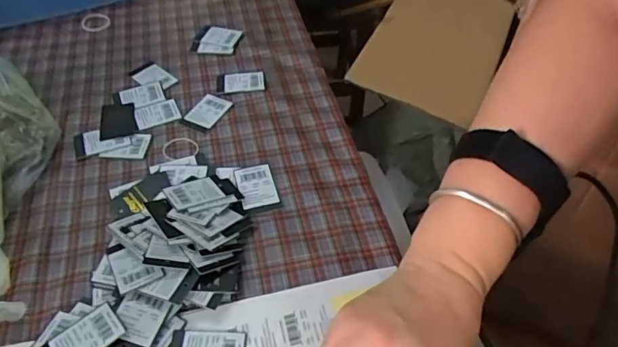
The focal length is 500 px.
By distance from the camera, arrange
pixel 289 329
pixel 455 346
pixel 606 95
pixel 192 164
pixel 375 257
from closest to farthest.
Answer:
pixel 455 346, pixel 606 95, pixel 289 329, pixel 375 257, pixel 192 164

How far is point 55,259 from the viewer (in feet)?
1.227

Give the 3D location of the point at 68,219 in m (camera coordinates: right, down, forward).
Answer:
(-0.193, 0.037, 0.398)

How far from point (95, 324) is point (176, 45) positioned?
334 millimetres

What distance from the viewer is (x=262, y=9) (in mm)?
605

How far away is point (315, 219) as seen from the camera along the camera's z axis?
396 mm

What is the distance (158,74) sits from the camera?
1.697ft

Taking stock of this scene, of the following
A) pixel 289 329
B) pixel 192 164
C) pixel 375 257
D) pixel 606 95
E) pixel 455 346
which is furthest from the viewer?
pixel 192 164

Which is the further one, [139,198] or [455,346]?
[139,198]

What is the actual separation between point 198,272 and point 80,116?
0.228 metres

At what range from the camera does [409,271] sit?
292 mm

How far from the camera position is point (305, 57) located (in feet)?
1.764

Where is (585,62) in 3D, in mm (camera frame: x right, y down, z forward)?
(156, -63, 280)

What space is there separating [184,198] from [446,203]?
20.0 cm

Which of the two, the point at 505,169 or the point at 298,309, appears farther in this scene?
the point at 298,309

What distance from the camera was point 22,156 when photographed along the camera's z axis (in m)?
0.423

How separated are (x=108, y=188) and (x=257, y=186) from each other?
124 mm

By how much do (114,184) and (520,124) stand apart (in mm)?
315

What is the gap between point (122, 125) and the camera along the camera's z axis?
474 mm

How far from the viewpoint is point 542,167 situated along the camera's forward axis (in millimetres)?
287

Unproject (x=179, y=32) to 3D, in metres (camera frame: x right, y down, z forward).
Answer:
(-0.147, -0.160, 0.566)

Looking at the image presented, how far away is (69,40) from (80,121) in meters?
0.142

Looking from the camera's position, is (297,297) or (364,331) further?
(297,297)
